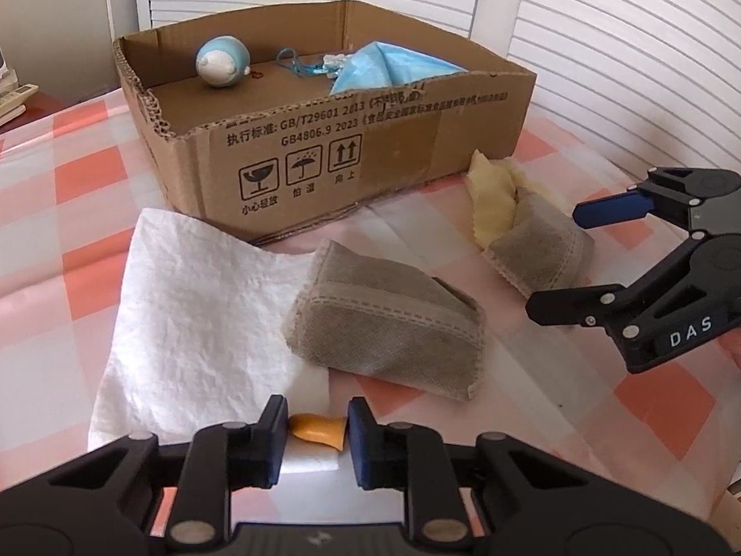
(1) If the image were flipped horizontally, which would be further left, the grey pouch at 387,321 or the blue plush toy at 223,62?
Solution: the grey pouch
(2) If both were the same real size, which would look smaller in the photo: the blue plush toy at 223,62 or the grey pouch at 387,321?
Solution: the blue plush toy
